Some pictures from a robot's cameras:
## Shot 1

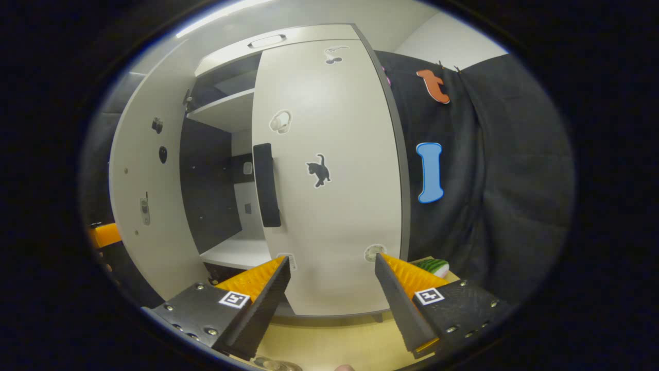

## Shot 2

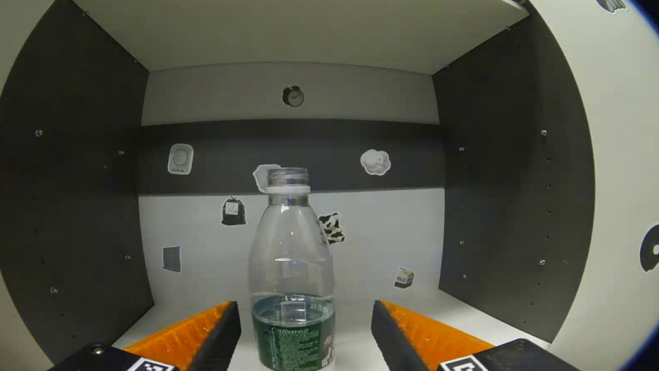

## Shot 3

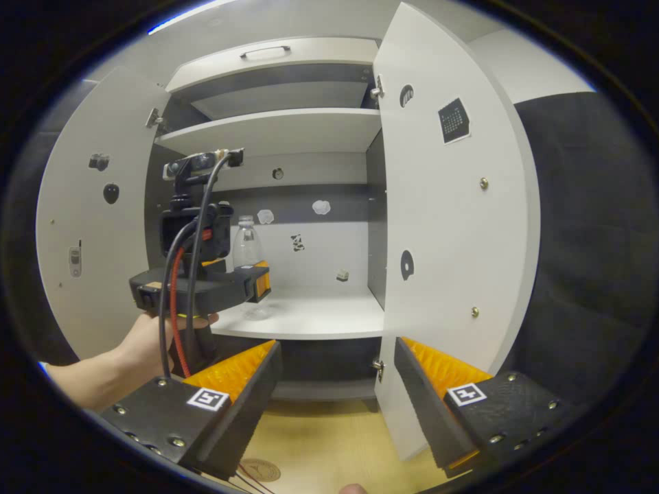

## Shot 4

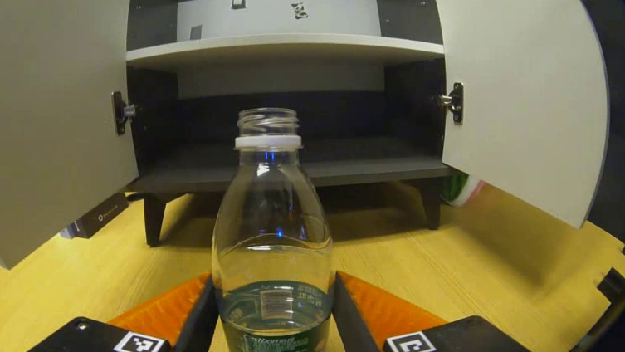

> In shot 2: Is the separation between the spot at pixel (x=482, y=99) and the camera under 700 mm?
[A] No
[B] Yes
B
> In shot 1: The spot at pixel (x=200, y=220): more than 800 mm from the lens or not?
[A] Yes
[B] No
B
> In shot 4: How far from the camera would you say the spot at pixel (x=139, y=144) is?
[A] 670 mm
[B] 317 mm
B
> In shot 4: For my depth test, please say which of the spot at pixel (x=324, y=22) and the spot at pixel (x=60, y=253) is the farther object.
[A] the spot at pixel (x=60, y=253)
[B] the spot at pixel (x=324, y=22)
B
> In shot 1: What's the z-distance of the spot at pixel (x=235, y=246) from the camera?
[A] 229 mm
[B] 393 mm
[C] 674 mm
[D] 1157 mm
B
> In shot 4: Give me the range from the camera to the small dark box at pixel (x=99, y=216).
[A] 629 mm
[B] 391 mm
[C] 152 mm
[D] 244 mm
B
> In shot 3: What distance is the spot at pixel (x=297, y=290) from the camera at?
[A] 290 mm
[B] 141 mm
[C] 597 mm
C
